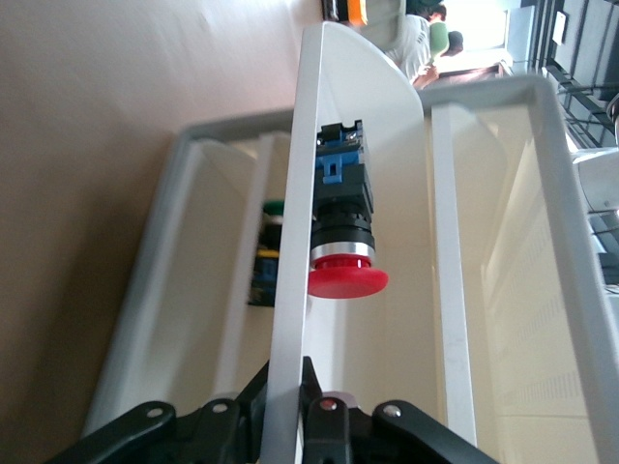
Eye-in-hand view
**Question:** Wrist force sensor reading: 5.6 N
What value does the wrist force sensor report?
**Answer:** The wrist force sensor reports a value of 5.6 N.

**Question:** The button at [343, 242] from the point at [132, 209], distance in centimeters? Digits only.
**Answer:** 17.9

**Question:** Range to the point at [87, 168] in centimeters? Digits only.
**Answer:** 23.8

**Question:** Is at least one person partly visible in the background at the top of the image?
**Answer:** Yes, part of a person is visible in the background at the top of the image.

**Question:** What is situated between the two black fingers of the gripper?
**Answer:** A thin white panel

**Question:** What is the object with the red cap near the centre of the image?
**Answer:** A push-button switch

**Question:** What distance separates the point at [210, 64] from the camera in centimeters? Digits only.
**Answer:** 37.6

